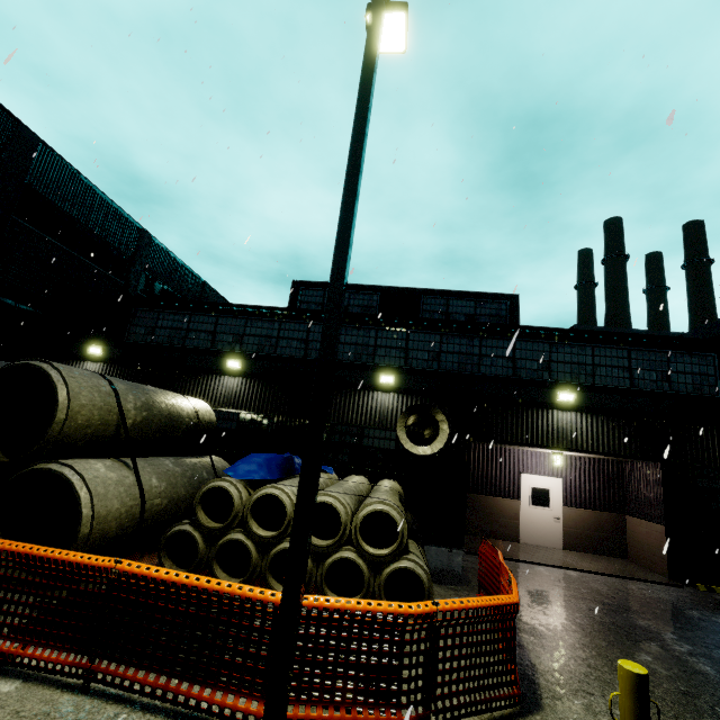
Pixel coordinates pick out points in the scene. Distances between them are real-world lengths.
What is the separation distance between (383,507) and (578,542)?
10.5 meters

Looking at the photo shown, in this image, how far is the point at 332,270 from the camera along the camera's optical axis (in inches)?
163

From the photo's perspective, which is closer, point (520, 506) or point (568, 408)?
point (568, 408)

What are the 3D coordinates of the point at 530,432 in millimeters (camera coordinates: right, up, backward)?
(5822, -2479, -12297)

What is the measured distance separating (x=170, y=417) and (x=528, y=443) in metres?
10.8

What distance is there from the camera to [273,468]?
8.46 metres

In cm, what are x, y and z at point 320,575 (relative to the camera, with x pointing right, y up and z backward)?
(-75, -405, -677)

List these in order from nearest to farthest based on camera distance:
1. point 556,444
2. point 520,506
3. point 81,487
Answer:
point 81,487, point 556,444, point 520,506

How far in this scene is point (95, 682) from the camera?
3787 mm

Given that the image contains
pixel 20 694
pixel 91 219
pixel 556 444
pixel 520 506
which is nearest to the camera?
pixel 20 694

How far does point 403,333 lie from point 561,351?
5726 millimetres

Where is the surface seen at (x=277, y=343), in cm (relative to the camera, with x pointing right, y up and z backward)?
(-327, 65, -1424)

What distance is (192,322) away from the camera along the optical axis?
48.8 ft

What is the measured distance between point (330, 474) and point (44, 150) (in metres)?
20.8

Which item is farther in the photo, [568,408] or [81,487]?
[568,408]

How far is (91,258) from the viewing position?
20.8 meters

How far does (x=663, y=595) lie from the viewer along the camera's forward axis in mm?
9484

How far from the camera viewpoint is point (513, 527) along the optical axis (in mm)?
13445

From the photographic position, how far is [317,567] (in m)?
6.93

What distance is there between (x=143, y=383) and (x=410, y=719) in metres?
14.3

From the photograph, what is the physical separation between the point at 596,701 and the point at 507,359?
9.80 metres

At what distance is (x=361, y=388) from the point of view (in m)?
13.3

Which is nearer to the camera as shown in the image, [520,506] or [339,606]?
[339,606]
